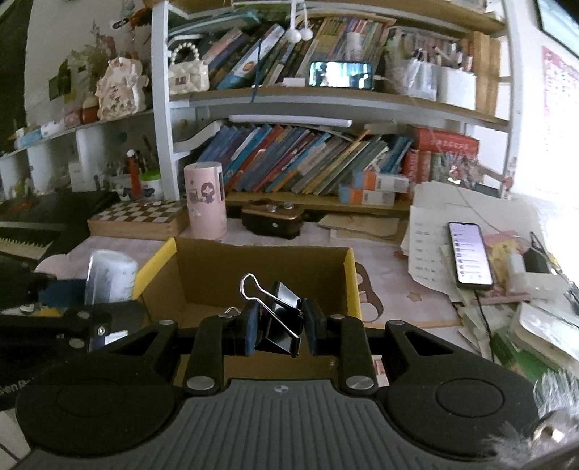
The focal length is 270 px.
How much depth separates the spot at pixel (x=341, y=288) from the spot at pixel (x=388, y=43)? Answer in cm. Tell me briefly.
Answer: About 17.4 centimetres.
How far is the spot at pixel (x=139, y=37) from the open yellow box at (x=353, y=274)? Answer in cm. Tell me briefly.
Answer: I get 100.4 centimetres.
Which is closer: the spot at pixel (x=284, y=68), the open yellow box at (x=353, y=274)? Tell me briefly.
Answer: Closer: the open yellow box at (x=353, y=274)
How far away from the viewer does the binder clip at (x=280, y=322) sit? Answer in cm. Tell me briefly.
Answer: It's roughly 12.6 centimetres from the lens.
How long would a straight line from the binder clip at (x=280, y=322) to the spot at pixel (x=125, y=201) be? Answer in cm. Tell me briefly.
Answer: Just about 76.8 centimetres.
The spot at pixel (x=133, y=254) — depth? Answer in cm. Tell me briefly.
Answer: Roughly 53.3 centimetres from the viewpoint.
